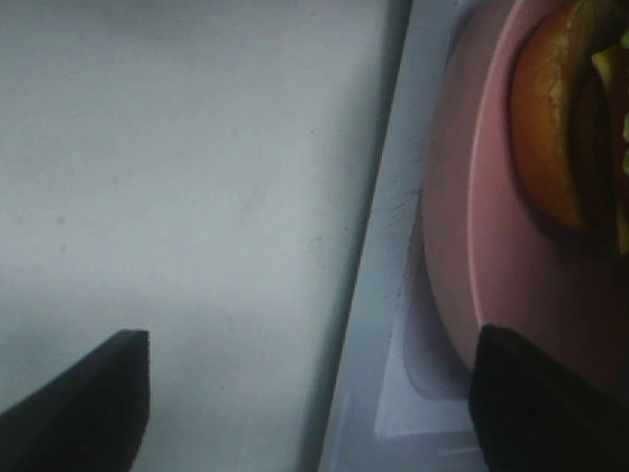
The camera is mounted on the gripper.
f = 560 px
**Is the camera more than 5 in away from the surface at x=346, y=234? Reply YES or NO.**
YES

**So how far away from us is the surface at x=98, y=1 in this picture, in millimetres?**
195 mm

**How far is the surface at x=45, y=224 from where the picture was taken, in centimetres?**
19.2 cm

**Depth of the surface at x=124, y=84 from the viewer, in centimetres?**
20.4 cm

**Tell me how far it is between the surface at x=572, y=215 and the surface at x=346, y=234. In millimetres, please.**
106 mm

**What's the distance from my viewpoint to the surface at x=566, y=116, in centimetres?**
24.5 cm

